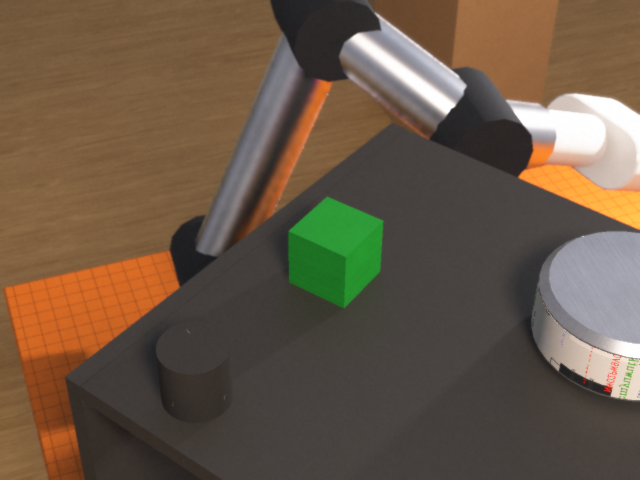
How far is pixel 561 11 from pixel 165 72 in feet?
3.941

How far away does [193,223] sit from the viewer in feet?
3.267

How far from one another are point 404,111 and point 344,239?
330 mm

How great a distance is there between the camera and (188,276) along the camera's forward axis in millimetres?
960

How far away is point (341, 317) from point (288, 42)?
1.201ft

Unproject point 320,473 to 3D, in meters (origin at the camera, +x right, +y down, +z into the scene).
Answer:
(0.000, 0.098, 0.472)

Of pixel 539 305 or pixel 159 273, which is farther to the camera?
pixel 159 273

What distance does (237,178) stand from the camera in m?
0.921

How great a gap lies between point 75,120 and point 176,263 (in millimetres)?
2003

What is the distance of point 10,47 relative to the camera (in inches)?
125.00

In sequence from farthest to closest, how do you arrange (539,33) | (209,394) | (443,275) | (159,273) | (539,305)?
(539,33) > (159,273) > (443,275) > (539,305) > (209,394)

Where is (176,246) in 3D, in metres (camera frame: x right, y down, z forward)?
(-0.126, 0.006, 0.995)

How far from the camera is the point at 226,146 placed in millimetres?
2822

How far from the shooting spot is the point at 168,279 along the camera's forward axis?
1.160 metres

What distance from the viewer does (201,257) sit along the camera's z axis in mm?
962

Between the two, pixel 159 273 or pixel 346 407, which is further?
pixel 159 273

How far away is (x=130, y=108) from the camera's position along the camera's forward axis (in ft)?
9.668

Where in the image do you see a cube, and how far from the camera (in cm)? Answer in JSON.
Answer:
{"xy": [335, 251], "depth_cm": 53.1}
